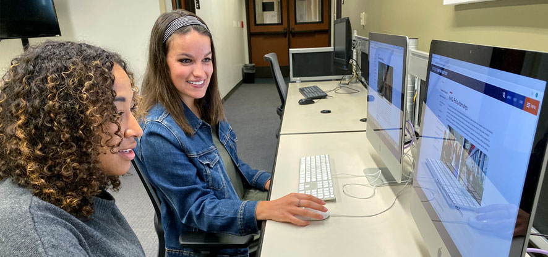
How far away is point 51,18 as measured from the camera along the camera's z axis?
107 inches

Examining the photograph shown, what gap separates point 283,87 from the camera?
8.98ft

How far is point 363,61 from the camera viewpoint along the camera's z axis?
2912mm

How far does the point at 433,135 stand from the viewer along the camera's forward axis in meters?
0.71

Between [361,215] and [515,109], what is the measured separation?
1.97 ft

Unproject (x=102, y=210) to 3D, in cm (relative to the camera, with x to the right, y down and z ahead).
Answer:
(-36, 17, 71)

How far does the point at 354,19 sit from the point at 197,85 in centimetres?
307

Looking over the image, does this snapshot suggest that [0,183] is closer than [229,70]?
Yes

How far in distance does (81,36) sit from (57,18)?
0.73ft

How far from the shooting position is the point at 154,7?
311 cm

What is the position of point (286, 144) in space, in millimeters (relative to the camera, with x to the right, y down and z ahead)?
(56, 74, 1574)

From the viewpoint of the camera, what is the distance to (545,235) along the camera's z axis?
68cm

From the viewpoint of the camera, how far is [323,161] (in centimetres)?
128

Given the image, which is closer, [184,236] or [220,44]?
[184,236]

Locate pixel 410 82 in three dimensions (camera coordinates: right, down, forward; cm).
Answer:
(65, -22, 162)

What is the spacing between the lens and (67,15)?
312 centimetres

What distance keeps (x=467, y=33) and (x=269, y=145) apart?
238cm

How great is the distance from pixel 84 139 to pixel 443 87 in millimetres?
671

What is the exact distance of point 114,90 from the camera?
0.65 meters

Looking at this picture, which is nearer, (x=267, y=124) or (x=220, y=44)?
(x=267, y=124)

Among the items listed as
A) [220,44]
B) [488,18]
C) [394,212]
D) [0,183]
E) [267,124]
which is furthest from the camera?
[220,44]

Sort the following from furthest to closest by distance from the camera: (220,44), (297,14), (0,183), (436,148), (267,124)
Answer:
(297,14)
(220,44)
(267,124)
(436,148)
(0,183)

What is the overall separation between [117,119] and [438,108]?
632mm
